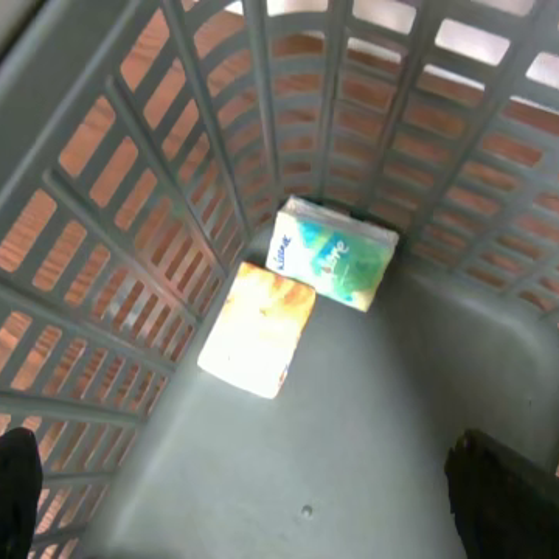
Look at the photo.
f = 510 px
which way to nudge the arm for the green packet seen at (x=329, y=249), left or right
right

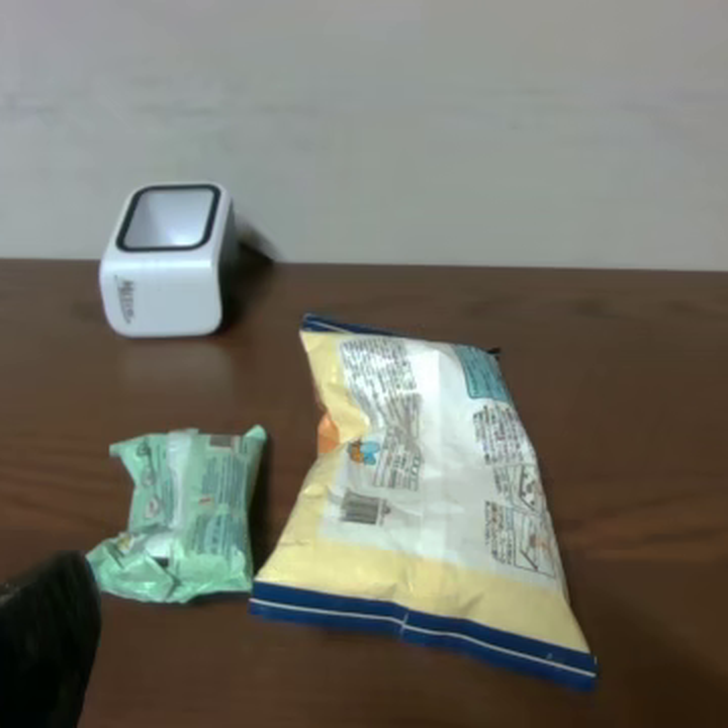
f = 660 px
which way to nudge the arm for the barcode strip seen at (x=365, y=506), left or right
left

